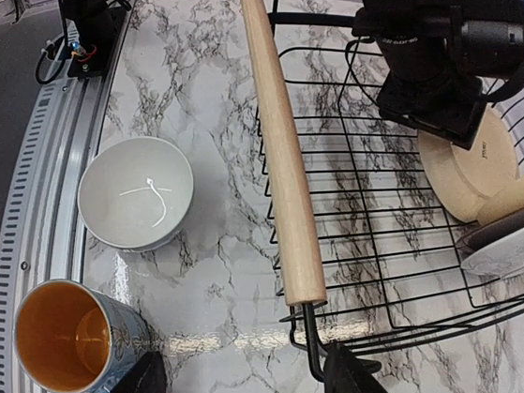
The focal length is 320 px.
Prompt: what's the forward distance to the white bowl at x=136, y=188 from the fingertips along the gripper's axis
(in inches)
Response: The fingertips would draw level with the white bowl at x=136, y=188 after a forward move of 10.0 in.

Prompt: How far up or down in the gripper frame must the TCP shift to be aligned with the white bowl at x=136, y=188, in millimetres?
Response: The up/down move of the end effector in its own frame that lines it up with the white bowl at x=136, y=188 is 52 mm down.

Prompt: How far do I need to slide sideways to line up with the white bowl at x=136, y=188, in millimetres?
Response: I need to move sideways to line up with the white bowl at x=136, y=188, and the move is 115 mm left.

